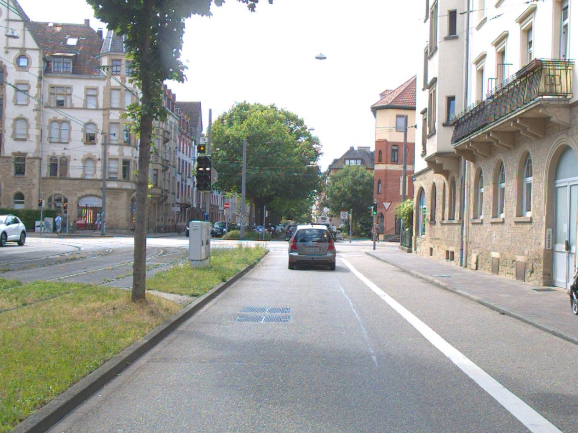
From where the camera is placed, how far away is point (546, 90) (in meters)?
18.3

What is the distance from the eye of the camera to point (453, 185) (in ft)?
111

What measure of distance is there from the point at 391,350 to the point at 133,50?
251 inches

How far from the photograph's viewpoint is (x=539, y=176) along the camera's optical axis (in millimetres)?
20701

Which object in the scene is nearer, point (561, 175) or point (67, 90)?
point (561, 175)

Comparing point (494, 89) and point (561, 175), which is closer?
point (561, 175)

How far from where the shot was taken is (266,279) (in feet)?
71.6

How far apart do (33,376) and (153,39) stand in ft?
24.9

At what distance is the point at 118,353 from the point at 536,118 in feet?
50.4

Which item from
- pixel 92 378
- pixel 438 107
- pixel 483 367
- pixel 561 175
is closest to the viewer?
pixel 92 378

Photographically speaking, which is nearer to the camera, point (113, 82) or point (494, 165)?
point (494, 165)

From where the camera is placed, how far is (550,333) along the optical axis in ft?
38.5

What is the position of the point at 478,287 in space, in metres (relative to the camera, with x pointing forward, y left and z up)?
(20.04, -5.15, -1.84)

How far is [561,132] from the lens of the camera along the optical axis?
62.0 ft

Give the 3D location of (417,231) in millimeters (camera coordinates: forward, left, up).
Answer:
(43936, -7627, -841)

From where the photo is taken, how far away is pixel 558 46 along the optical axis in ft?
64.7

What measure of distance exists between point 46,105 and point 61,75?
11.2ft

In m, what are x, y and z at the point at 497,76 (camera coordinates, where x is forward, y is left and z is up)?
(25.72, -7.27, 4.66)

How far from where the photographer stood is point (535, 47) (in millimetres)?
21389

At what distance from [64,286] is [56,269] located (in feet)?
21.6

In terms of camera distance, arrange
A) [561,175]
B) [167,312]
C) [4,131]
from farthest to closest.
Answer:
[4,131], [561,175], [167,312]

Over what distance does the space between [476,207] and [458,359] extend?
2075cm

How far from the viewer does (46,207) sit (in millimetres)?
78773
